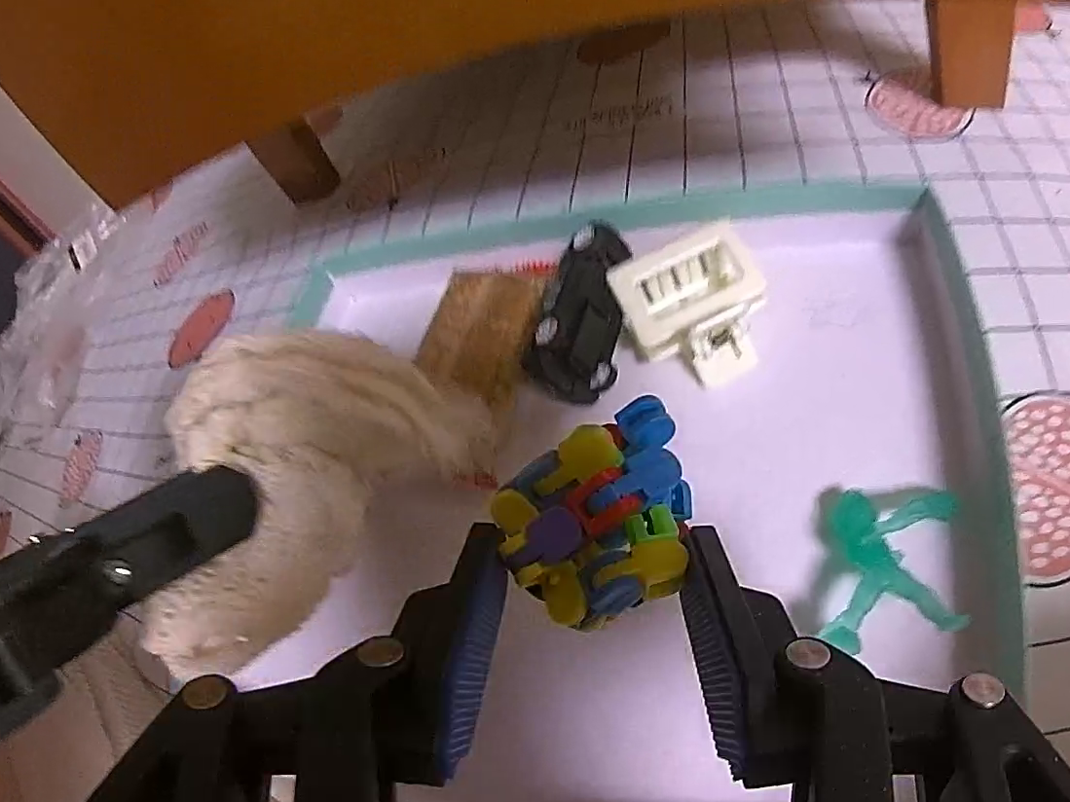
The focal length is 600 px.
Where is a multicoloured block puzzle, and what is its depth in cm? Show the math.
Position in the image: (594, 520)
Edges: (508, 568), (685, 481)
Size in pixels = √((685 − 508)² + (568 − 481)²) = 197 px
True size ≈ 3.8 cm
Depth = focal length × true size / size in pixels = 600 × 3.8 / 197 = 11.6 cm
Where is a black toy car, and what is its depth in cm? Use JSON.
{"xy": [567, 357], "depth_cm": 20.9}
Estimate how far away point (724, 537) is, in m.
0.182
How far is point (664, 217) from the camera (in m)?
0.235
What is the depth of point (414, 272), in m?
0.283
